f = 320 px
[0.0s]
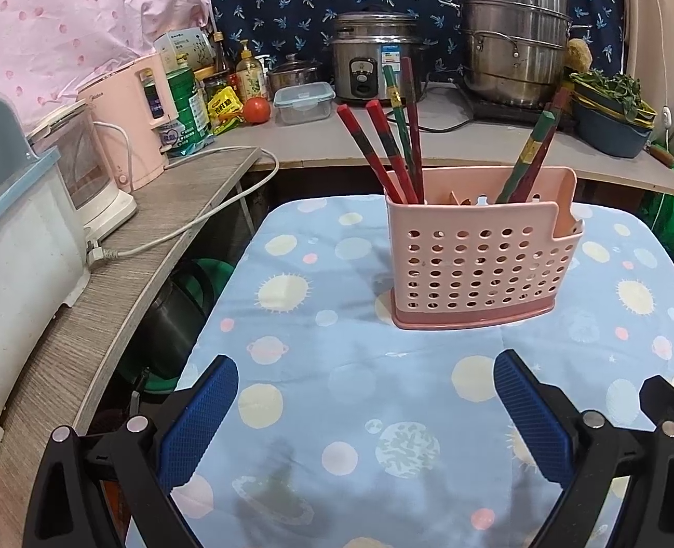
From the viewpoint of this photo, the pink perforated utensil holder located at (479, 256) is 0.24 m away.
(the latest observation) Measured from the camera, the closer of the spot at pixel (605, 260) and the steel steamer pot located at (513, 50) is the spot at pixel (605, 260).
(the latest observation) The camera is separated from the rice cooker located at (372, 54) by 0.63 m.
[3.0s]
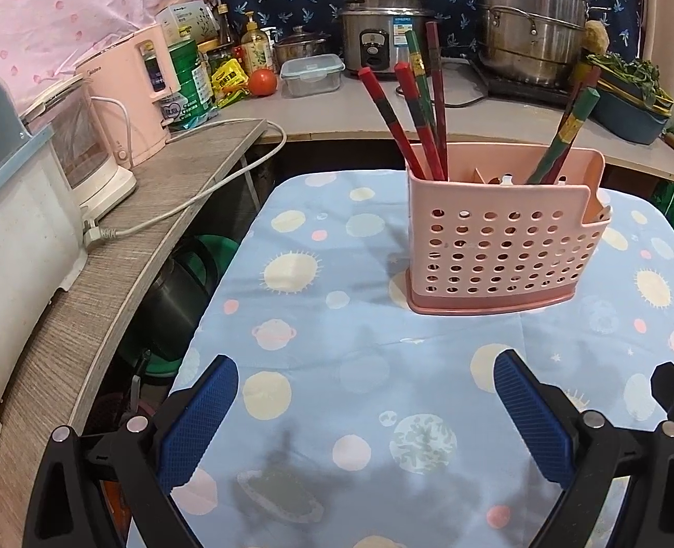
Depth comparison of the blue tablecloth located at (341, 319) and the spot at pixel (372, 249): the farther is the spot at pixel (372, 249).
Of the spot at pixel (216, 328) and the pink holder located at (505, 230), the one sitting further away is the spot at pixel (216, 328).
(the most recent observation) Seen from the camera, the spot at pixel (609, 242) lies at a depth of 0.31 m.
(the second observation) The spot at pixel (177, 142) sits 0.53 m from the camera.
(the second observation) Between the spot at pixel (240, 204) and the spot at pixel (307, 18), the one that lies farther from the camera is the spot at pixel (307, 18).
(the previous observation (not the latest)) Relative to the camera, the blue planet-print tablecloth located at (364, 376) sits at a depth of 0.29 m.
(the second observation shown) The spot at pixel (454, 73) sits 0.72 m from the camera.
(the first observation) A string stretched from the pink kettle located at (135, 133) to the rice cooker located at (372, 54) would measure 0.56 m.
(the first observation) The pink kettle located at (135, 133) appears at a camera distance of 0.47 m.
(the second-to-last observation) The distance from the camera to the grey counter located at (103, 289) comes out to 0.33 m.
